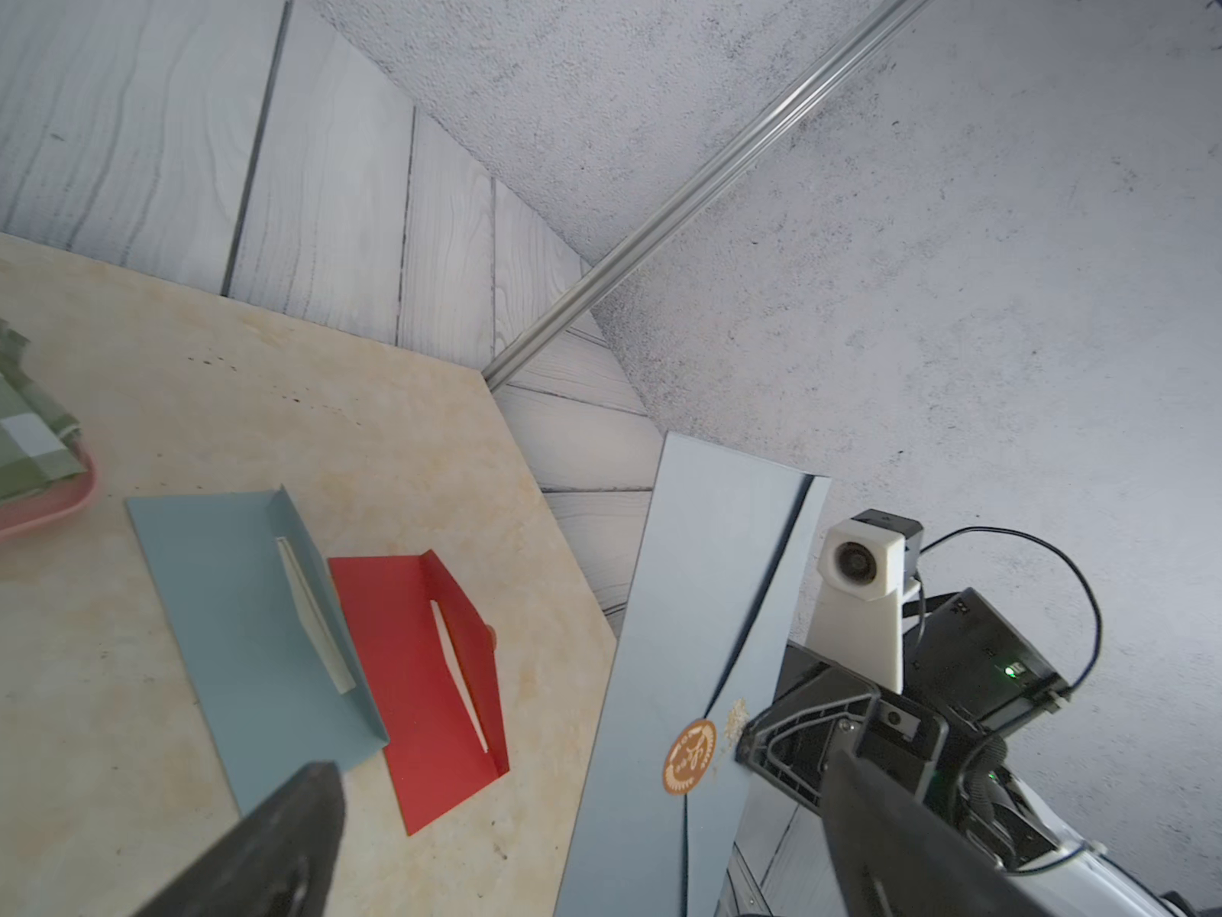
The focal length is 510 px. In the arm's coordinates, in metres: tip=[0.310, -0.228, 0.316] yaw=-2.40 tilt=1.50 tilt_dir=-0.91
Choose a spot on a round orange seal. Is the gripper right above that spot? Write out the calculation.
Round orange seal: at (688, 757)
Going straight down, the gripper lands: below the image
Gap right in the image ≈ 0.097 m
Gap up in the image ≈ 0.057 m
Image right, in the arm's axes = (cos(yaw), sin(yaw)) = (cos(-2.40), sin(-2.40)) = (-0.737, -0.675)
Image up, in the arm's axes = (-sin(yaw), cos(yaw)) = (0.675, -0.737)
Move = gap right × image right + gap up × image up = 0.097 × (-0.737, -0.675) + 0.057 × (0.675, -0.737) = (-0.033, -0.107) m
Goal = tip + move = (0.310, -0.228) + (-0.033, -0.107) = (0.277, -0.335) m
Distance to move = √((-0.033)² + (-0.107)²) = 0.112 m
Lined up (within 0.02 m)? 0.112 ≥ 0.02, so no
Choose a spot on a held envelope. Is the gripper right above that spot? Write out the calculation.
Held envelope: at (696, 617)
Going straight down, the gripper lands: below the image
Gap right in the image ≈ 0.056 m
Gap up in the image ≈ 0.073 m
Image right, in the arm's axes = (cos(yaw), sin(yaw)) = (cos(-2.40), sin(-2.40)) = (-0.737, -0.675)
Image up, in the arm's axes = (-sin(yaw), cos(yaw)) = (0.675, -0.737)
Move = gap right × image right + gap up × image up = 0.056 × (-0.737, -0.675) + 0.073 × (0.675, -0.737) = (0.008, -0.092) m
Goal = tip + move = (0.310, -0.228) + (0.008, -0.092) = (0.318, -0.320) m
Distance to move = √(0.008² + (-0.092)²) = 0.092 m
Lined up (within 0.02 m)? 0.092 ≥ 0.02, so no
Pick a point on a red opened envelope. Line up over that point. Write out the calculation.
Red opened envelope: at (416, 675)
Going straight down, the gripper lands: below the image
Gap right in the image ≈ 0.130 m
Gap up in the image ≈ 0.248 m
Image right, in the arm's axes = (cos(yaw), sin(yaw)) = (cos(-2.40), sin(-2.40)) = (-0.737, -0.675)
Image up, in the arm's axes = (-sin(yaw), cos(yaw)) = (0.675, -0.737)
Move = gap right × image right + gap up × image up = 0.130 × (-0.737, -0.675) + 0.248 × (0.675, -0.737) = (0.072, -0.271) m
Goal = tip + move = (0.310, -0.228) + (0.072, -0.271) = (0.382, -0.499) m
Distance to move = √(0.072² + (-0.271)²) = 0.280 m
Lined up before moving (within 0.02 m)? 0.280 ≥ 0.02, so no
